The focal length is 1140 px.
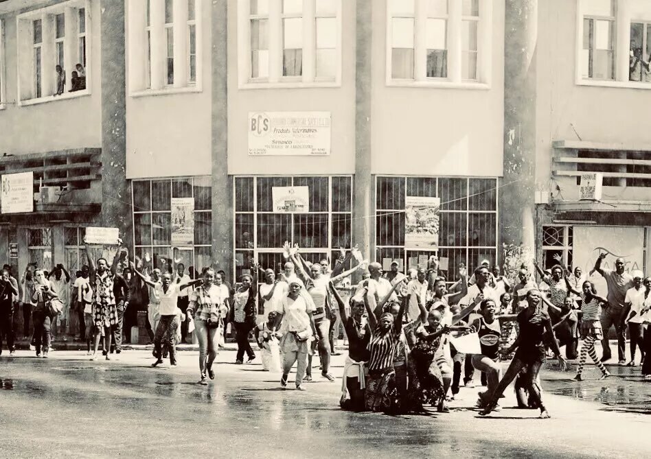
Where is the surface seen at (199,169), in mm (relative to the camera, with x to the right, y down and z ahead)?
(-3001, -1439, 27047)

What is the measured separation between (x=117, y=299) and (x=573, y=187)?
11.1m

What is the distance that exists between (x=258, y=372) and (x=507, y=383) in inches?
243

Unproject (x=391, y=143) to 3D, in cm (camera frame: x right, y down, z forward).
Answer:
(151, -198, 2616)

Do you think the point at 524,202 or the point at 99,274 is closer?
the point at 99,274

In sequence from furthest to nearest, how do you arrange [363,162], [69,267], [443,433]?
[69,267] > [363,162] > [443,433]

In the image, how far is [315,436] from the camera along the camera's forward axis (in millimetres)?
12477

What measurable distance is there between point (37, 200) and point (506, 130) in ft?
41.3

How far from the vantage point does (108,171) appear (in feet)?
94.0

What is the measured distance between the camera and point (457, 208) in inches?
1037

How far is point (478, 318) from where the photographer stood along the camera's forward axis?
16.6 meters

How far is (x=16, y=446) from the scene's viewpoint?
1159 centimetres

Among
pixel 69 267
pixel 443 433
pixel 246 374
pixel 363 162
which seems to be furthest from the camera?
pixel 69 267

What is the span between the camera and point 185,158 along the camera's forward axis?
2727 cm

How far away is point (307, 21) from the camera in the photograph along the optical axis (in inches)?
1024

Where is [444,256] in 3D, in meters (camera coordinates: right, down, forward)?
(2.76, 0.62, 26.28)

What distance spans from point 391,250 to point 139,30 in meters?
8.48

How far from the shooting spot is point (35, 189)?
30.8 meters

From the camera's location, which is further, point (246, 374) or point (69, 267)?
point (69, 267)

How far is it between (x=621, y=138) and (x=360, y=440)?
17265 millimetres

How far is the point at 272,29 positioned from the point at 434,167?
16.1 ft

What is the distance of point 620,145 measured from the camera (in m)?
27.1

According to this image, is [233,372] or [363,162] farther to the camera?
[363,162]
